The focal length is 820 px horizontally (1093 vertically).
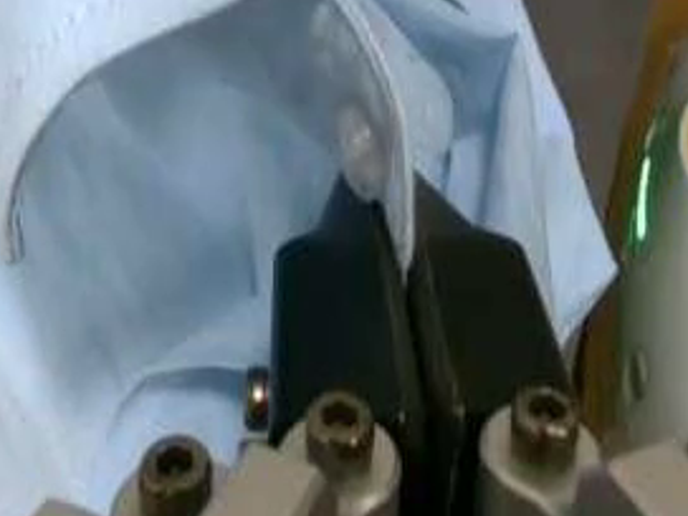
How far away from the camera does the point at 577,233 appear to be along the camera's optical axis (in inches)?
11.79

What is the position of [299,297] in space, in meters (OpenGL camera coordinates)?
(-0.006, -0.004, -0.117)

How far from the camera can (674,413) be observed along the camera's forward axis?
58.4cm

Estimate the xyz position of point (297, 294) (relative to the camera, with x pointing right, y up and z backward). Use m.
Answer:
(-0.007, -0.004, -0.117)

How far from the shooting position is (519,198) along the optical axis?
281 mm

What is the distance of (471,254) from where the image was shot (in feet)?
0.409

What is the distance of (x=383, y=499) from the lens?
0.092 m

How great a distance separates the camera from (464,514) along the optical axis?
4.09 inches

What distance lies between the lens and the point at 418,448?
10.2cm

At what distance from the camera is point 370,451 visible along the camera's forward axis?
0.096m

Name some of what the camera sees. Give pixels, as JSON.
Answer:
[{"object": "stitched collar", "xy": [69, 82]}]

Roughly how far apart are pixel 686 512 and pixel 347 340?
0.152 feet

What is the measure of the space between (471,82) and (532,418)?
21.5cm
